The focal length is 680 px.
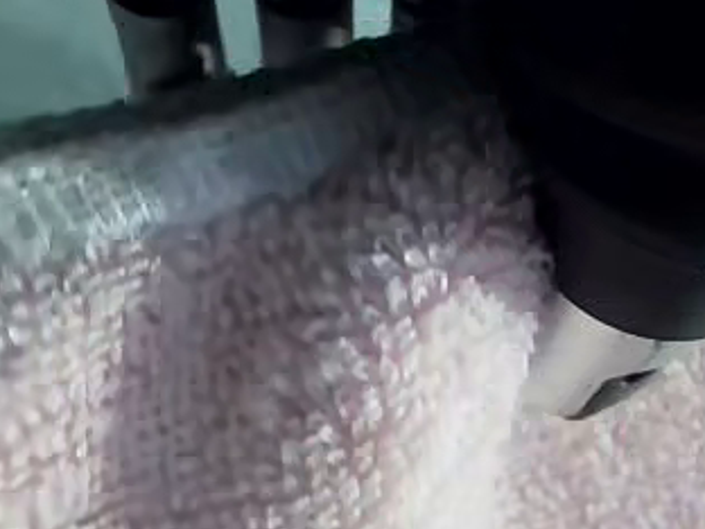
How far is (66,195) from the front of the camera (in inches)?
2.99

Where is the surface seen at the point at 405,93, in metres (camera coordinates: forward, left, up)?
(0.081, -0.006, 0.020)

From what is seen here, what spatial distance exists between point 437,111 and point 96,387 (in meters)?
0.05

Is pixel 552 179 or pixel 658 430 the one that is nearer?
pixel 552 179

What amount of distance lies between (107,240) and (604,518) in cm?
7.9

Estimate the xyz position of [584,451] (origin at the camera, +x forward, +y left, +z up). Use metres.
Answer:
(0.098, -0.034, -0.027)

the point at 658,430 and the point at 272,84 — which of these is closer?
the point at 272,84

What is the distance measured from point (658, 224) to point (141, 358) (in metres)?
0.06

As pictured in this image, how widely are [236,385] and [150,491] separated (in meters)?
0.02

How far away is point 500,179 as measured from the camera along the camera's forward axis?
3.06 inches

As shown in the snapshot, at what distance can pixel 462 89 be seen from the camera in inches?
3.19

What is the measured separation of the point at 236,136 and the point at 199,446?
0.04 m

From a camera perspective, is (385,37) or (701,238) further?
(385,37)

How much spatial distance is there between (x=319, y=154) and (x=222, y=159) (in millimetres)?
11

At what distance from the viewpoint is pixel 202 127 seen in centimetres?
7.9

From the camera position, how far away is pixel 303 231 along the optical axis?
79 millimetres

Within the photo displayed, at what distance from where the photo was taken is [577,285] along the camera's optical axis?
74mm

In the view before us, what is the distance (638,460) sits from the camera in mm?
101

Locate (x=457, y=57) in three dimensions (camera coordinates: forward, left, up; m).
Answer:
(0.083, -0.012, 0.025)

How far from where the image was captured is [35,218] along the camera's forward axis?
0.248 feet

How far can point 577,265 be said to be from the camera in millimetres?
73
